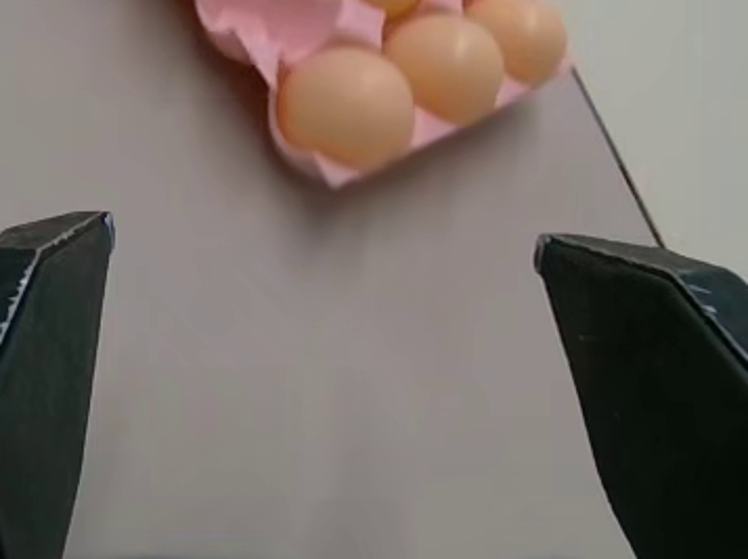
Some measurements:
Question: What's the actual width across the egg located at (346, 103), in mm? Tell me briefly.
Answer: The egg located at (346, 103) is roughly 40 millimeters across.

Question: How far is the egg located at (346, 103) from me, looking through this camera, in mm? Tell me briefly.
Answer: In camera coordinates, the egg located at (346, 103) has a depth of 238 millimeters.

